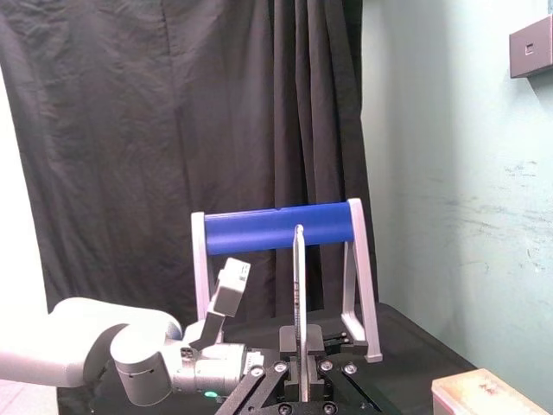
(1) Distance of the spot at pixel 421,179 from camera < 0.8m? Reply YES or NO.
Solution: NO
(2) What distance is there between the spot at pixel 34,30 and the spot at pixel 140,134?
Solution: It's about 0.58m.
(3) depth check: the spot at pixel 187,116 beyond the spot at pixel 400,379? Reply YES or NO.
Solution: YES
